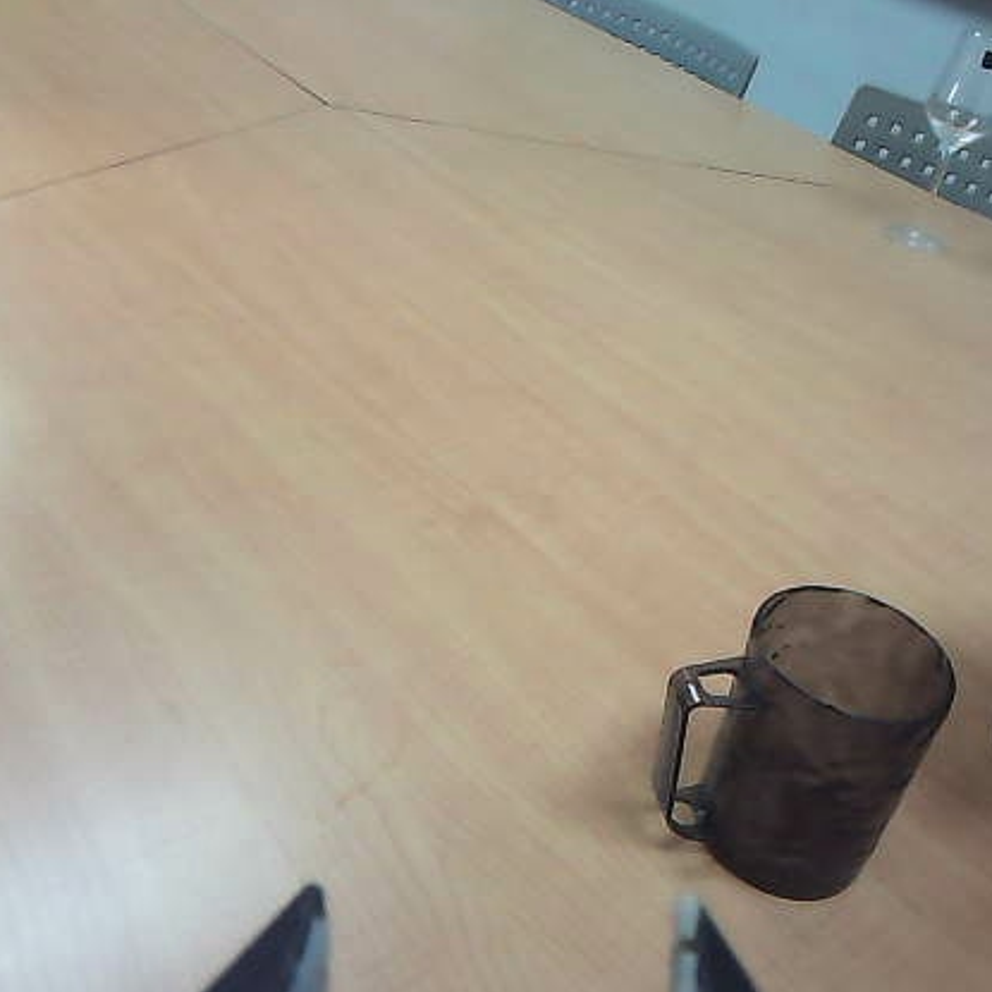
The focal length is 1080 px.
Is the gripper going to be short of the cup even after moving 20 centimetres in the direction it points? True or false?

False

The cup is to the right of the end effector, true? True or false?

True

